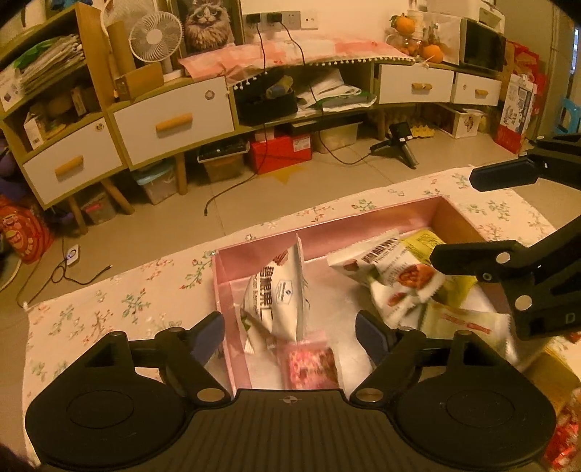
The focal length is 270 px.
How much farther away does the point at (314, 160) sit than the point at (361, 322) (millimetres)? Around 892 mm.
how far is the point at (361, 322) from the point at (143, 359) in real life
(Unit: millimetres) Around 98 mm.
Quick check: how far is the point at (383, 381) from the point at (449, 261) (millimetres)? Around 90 mm.
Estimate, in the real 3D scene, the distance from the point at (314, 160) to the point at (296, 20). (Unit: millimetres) Around 629 mm.
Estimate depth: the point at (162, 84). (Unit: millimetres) Around 651 mm.
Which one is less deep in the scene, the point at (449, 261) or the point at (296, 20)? The point at (449, 261).
